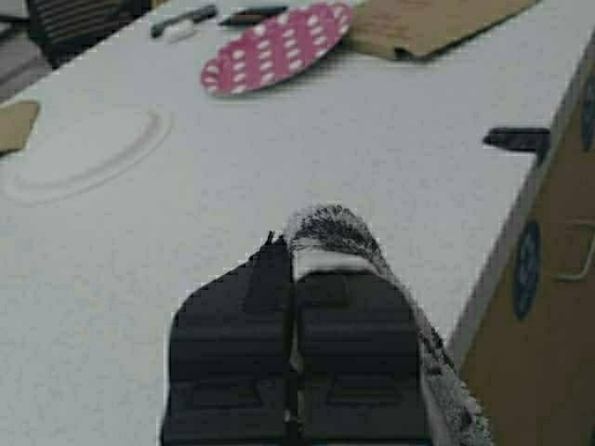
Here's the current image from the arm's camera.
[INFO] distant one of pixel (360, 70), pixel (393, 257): pixel (360, 70)
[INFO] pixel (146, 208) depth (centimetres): 54.8
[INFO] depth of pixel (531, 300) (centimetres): 56.5
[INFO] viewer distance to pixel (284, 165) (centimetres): 53.8
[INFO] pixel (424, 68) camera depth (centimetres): 62.3
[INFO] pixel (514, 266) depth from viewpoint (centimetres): 49.9
